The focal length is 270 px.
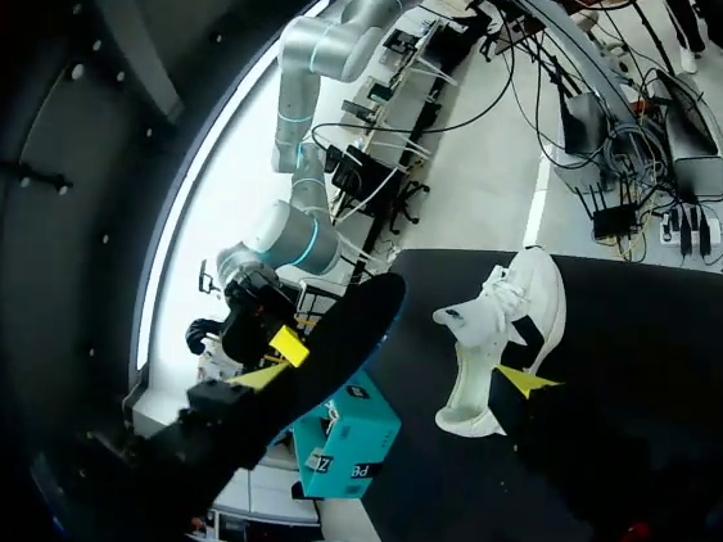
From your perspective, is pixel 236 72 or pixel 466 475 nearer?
pixel 466 475

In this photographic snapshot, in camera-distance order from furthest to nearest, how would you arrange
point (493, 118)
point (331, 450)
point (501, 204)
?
1. point (493, 118)
2. point (501, 204)
3. point (331, 450)

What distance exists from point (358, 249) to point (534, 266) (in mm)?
2916

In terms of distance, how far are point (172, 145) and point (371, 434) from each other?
11.728ft

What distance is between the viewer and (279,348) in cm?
25.4

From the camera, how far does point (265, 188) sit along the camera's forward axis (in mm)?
3077

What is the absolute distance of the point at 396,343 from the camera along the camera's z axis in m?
0.702

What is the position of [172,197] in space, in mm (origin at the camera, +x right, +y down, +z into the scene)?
(-2226, -856, 2514)

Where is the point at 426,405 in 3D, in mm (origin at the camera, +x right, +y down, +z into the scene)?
(129, 274, 493)

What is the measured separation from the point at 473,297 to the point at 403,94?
12.721 feet

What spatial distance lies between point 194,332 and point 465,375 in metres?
2.720

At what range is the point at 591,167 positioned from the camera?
67.5 centimetres

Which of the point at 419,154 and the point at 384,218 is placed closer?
the point at 419,154

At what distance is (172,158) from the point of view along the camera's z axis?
2.479m

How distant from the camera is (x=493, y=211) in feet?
5.344

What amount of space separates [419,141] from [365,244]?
1684mm

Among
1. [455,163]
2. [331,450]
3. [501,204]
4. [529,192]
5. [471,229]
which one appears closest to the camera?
[331,450]

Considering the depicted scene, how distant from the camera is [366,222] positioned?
343.3cm

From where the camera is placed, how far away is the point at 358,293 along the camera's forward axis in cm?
25.8

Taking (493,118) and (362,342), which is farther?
(493,118)

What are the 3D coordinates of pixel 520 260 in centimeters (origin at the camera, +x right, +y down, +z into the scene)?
(23.4, -1.7, 35.1)

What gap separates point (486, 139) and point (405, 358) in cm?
213.8

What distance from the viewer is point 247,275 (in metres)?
0.361
